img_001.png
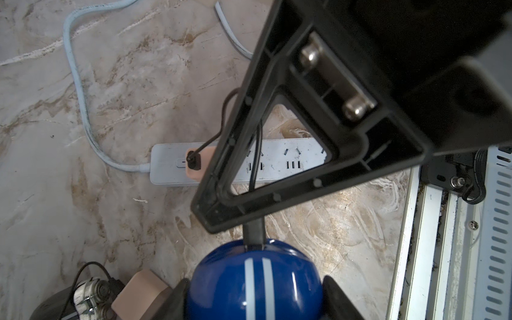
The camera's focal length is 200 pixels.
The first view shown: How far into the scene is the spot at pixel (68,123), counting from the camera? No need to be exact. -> roughly 26 cm
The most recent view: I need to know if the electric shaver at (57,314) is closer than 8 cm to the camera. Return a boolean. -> false
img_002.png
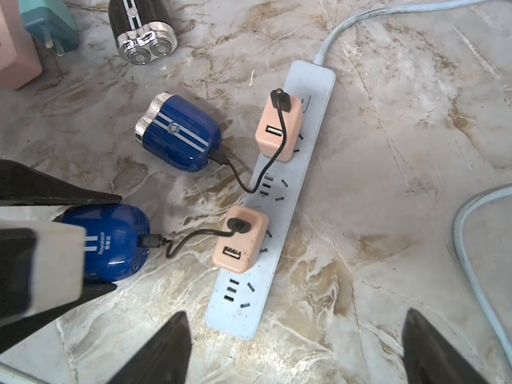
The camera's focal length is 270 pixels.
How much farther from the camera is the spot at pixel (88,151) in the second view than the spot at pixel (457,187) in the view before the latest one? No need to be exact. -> 6 cm
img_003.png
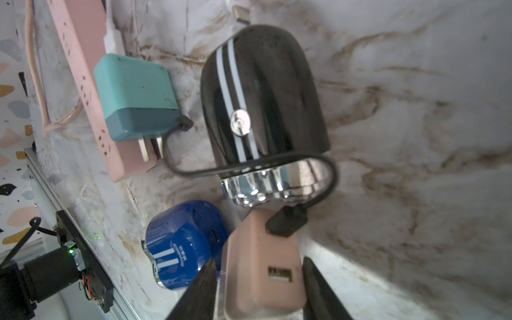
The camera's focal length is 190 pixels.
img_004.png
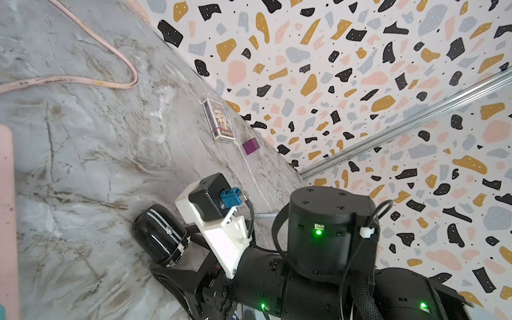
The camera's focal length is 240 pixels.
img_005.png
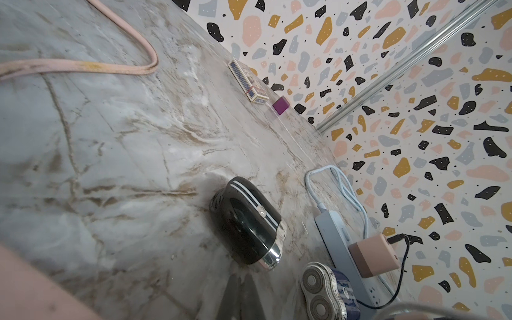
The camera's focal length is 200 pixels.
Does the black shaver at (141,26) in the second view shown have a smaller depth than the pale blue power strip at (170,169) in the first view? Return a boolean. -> false
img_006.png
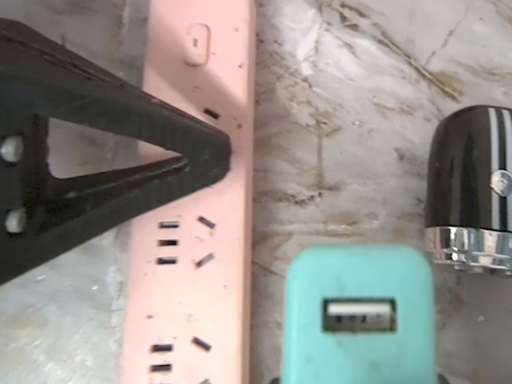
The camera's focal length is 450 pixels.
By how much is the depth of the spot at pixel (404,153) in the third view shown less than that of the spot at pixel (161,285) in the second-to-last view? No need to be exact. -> 2 cm
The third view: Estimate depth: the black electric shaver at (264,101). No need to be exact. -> roughly 7 cm
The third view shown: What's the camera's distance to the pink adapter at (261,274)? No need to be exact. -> roughly 7 cm
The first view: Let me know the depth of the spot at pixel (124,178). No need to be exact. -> roughly 25 cm
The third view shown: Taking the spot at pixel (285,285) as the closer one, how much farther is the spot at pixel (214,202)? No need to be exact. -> roughly 7 cm
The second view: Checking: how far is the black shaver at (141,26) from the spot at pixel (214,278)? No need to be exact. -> roughly 23 cm
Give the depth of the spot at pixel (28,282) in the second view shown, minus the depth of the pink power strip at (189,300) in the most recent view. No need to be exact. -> -7 cm
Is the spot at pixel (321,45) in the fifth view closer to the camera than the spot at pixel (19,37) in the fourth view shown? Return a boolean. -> false
